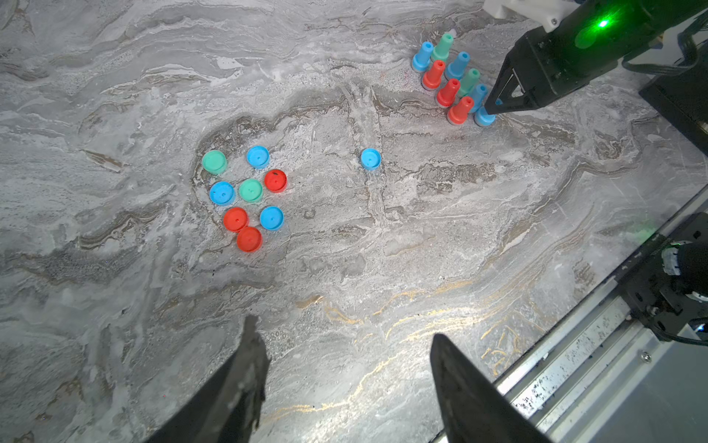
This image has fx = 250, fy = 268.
Question: Does the direction the gripper faces take it within 2 inches of the red cap at pixel 276,180?
Answer: nope

Question: How far apart are the fingertips and the green cap at pixel 215,159? A rough figure will do.
Answer: approx. 11 inches

Question: how far are the fingertips from the blue cap at pixel 271,214? A rough figure will do.
Answer: approx. 8 inches

